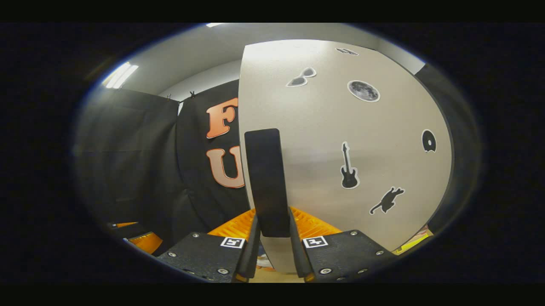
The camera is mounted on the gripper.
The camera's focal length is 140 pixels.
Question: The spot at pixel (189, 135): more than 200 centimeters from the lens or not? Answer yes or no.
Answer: no

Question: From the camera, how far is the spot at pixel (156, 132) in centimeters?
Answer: 81.8 centimeters

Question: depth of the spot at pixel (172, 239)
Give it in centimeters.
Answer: 72.4 centimeters

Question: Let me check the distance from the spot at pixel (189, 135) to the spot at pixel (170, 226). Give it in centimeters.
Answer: 77.3 centimeters

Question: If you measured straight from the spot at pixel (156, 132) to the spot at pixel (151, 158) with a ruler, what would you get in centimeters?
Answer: 24.3 centimeters

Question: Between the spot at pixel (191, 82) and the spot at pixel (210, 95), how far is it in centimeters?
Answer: 60.0 centimeters

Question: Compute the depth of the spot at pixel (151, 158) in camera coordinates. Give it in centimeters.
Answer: 77.4 centimeters

